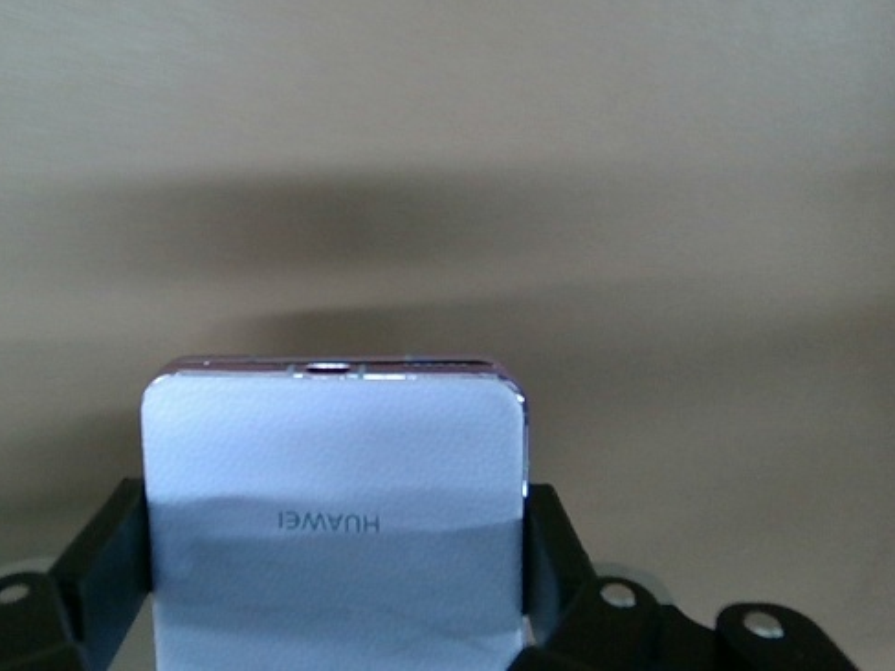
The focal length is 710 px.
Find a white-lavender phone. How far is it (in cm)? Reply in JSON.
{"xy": [336, 501], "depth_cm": 13.9}
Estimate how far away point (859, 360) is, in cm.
27.4
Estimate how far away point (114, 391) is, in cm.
21.7
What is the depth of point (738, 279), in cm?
25.6
